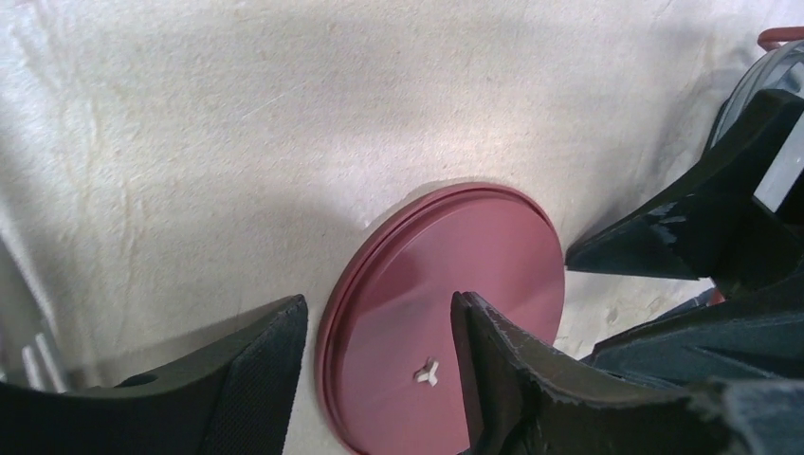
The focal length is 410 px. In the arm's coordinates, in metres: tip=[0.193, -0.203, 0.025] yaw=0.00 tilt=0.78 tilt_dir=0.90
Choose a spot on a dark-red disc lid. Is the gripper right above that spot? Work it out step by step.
Dark-red disc lid: pixel (470, 241)
Spot straight below the gripper: (374, 286)
Gap right in the image ≈ 0.047 m
Gap up in the image ≈ 0.011 m
Image right, in the arm's axes = (cos(yaw), sin(yaw)) = (cos(0.00), sin(0.00)) = (1.000, 0.000)
Image up, in the arm's axes = (-sin(yaw), cos(yaw)) = (0.000, 1.000)
Move = gap right × image right + gap up × image up = 0.047 × (1.000, 0.000) + 0.011 × (0.000, 1.000) = (0.047, 0.011) m
New position = tip + move = (0.193, -0.203) + (0.047, 0.011) = (0.240, -0.192) m
Length of the move = √(0.047² + 0.011²) = 0.048 m
Lined up (within 0.02 m)? 0.048 ≥ 0.02, so no
